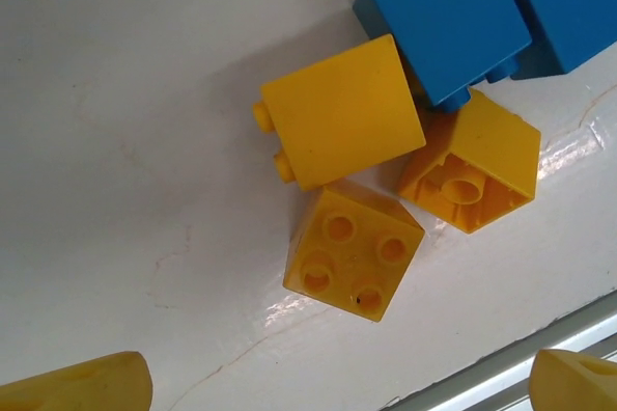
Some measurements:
If the wrist rolled 180 degrees so the camera is upside down, would the yellow lego at <342, 114> show up to the right or left of the blue lego at <457, 26>? -> right
If this photo were flipped left to right, which half would the blue lego at <457, 26> appear in, left or right? -> left
If I put my fingers on the right side of the orange-yellow lego at <473, 173>, from the camera's view, are they between the orange-yellow lego at <473, 173> and the yellow lego at <342, 114>? -> no
After applying np.flipud to the image, which would appear higher, the orange-yellow lego at <473, 173> or the blue lego at <457, 26>? -> the orange-yellow lego
